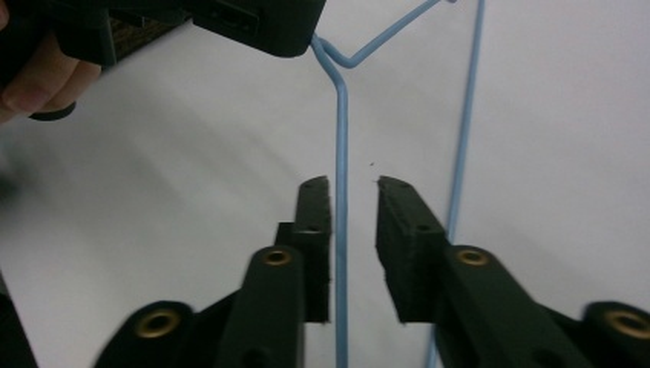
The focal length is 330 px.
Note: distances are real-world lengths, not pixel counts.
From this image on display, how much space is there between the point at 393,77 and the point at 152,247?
18.9cm

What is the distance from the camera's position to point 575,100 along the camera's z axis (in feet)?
0.674

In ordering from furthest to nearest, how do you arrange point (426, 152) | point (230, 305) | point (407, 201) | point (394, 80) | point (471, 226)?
1. point (394, 80)
2. point (426, 152)
3. point (471, 226)
4. point (407, 201)
5. point (230, 305)

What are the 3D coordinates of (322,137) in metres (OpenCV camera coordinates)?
(-0.001, -0.030, 0.214)

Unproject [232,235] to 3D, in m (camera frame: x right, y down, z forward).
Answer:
(-0.053, 0.030, 0.190)

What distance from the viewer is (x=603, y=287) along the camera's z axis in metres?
0.156

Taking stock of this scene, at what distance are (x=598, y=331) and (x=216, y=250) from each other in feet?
0.556

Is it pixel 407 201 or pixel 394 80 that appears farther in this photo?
pixel 394 80

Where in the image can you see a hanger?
[342, 129]

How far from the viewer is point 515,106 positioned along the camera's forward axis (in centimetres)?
20.9

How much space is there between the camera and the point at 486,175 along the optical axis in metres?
0.189

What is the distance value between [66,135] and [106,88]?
4.7 centimetres

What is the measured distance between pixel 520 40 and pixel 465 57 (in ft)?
0.138

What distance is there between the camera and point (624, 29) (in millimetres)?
227

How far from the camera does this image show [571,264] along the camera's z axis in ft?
0.533

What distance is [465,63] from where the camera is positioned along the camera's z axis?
0.230m

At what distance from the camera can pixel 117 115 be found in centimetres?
24.4

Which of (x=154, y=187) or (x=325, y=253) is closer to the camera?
(x=325, y=253)
